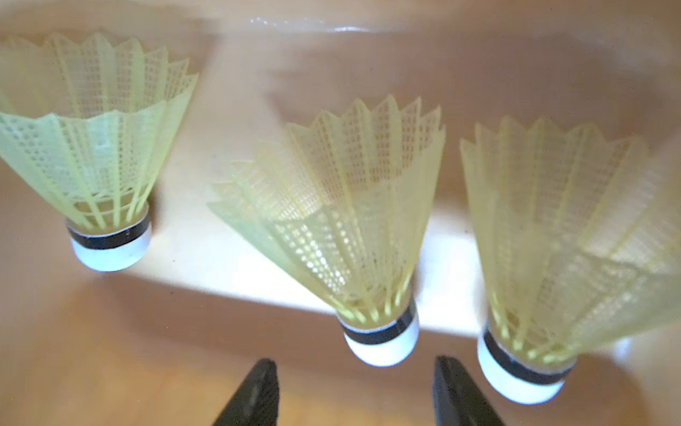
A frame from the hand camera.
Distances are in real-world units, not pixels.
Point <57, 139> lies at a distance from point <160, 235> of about 7 centimeters.
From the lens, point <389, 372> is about 15 centimeters away.
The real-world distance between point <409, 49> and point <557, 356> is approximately 9 centimeters.
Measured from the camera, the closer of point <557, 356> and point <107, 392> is point <557, 356>.
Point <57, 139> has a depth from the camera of 10 centimeters.
